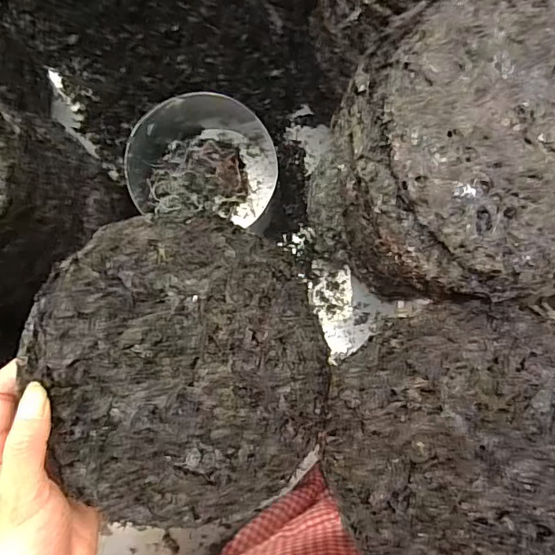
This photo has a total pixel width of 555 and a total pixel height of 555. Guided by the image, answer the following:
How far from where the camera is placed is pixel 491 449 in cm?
28.3

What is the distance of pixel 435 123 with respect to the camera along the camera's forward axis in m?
0.283

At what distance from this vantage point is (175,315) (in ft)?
1.025

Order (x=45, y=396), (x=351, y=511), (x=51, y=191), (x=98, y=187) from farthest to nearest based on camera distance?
(x=98, y=187) > (x=51, y=191) > (x=351, y=511) > (x=45, y=396)

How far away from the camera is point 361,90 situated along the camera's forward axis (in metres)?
0.305

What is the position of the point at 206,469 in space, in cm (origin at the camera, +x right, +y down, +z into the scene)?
(-4.3, 12.4, 29.8)

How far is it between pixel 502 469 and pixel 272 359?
167mm

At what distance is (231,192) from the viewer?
0.653 m

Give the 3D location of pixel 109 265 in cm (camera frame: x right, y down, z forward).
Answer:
(-10.2, -0.6, 30.4)

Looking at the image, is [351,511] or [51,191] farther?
[51,191]

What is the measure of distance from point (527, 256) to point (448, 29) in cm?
15.0

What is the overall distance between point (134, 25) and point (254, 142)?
234mm

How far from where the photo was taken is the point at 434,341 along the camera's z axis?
1.007 ft

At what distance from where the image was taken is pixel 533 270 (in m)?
0.269

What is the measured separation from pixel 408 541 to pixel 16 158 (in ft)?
1.349

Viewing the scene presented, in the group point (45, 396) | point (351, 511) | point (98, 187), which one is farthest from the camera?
point (98, 187)

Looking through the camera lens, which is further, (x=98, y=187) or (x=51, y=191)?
(x=98, y=187)

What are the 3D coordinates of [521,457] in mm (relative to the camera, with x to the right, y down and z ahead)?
(155, 114, 274)

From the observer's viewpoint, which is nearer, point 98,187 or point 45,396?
point 45,396

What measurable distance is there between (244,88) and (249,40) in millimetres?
73

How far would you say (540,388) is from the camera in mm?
279

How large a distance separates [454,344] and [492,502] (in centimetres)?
10.2

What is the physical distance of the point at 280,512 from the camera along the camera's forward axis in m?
0.563
